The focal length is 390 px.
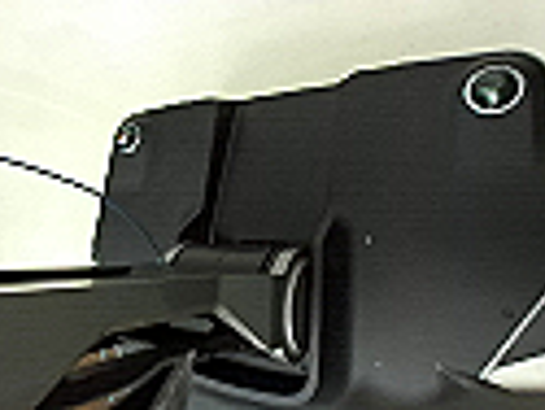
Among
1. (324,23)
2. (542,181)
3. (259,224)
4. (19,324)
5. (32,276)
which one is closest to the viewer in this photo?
(19,324)

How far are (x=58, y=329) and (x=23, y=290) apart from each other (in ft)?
0.091

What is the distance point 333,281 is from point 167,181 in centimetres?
31.4

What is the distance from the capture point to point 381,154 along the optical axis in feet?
1.533

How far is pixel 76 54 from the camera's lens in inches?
46.79

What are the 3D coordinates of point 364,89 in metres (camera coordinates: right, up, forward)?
(0.112, 0.143, 0.491)

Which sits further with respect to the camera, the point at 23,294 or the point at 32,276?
the point at 32,276

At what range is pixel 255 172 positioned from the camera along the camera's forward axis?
0.593m

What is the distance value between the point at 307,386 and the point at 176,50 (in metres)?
0.882

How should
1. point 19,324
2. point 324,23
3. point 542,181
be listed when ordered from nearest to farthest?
point 19,324
point 542,181
point 324,23

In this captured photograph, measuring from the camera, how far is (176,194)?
604mm

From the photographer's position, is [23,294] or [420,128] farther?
[420,128]

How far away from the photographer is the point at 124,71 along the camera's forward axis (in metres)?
1.086

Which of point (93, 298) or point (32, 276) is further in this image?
point (32, 276)

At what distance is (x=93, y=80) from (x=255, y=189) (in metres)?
0.826

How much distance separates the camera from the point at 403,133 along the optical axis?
464mm

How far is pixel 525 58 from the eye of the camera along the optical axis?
1.401 feet

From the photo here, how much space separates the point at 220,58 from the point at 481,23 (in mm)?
548

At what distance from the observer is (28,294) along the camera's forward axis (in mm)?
183

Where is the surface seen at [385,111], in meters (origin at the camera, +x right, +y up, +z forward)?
(0.134, 0.112, 0.475)

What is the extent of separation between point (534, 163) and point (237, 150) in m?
0.384

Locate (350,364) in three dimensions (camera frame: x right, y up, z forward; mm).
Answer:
(85, -174, 433)

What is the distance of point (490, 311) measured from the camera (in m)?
0.400
